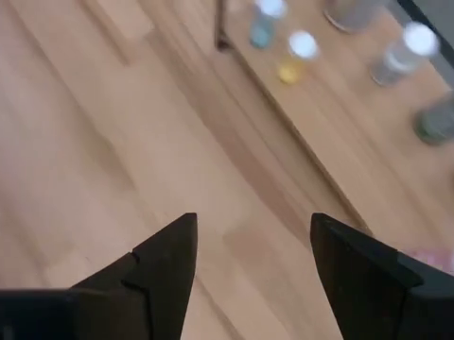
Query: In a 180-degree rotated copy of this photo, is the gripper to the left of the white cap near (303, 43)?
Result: No.
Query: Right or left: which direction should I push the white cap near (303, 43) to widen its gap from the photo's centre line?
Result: Right.
